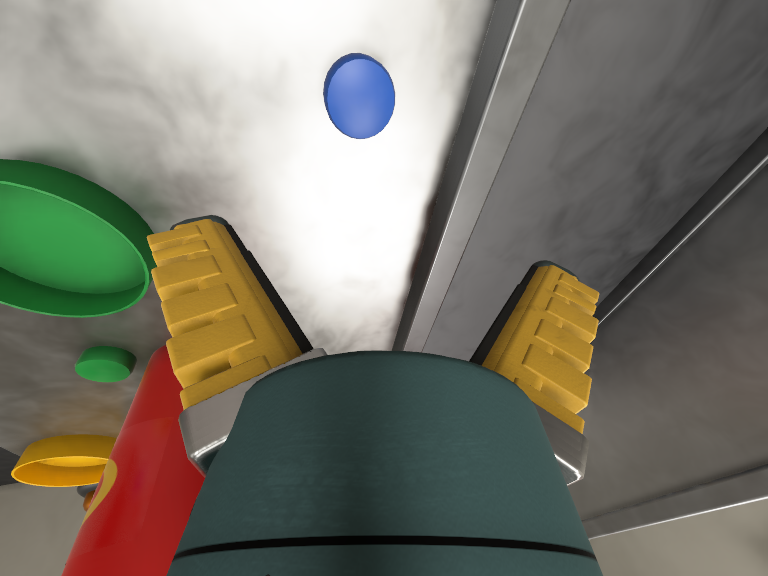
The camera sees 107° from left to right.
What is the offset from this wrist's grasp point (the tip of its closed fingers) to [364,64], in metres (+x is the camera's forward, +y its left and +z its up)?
(0.102, 0.015, 0.164)

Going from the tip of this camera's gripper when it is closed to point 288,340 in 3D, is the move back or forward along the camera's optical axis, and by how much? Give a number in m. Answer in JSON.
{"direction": "back", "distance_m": 0.051}

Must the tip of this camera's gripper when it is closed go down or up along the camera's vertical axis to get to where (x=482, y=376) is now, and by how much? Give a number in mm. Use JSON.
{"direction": "down", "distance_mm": 22}

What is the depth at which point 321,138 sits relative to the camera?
0.878 feet

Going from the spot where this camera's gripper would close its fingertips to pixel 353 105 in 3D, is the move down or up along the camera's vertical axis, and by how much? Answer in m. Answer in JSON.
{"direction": "up", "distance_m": 0.142}

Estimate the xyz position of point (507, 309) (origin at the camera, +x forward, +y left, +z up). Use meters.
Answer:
(0.090, -0.039, -0.007)

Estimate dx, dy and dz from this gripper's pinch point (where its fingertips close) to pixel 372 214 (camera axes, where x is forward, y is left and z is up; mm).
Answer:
(217, 13, 79)

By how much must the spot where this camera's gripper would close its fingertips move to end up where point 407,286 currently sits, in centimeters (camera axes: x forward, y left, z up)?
(31.4, -3.5, -0.5)

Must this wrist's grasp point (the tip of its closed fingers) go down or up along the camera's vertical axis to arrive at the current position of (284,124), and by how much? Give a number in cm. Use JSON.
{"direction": "up", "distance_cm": 13.7}

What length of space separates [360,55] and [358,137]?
57mm

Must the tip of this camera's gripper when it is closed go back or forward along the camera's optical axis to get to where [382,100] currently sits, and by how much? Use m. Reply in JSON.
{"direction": "forward", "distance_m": 0.119}

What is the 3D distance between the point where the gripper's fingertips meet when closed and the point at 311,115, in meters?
0.209

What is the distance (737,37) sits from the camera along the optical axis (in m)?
0.268

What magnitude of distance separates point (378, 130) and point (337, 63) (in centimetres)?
5.6

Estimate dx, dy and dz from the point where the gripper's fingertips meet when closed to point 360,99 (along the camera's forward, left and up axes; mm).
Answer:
(115, 19, 146)

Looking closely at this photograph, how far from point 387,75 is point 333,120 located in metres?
0.055

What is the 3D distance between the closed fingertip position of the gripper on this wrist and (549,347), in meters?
0.065

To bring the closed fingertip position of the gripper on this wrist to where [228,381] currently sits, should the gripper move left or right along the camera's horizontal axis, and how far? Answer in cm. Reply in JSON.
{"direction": "left", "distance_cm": 3.0}

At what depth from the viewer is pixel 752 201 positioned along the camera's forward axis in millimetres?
369

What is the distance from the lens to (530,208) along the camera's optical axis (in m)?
0.355
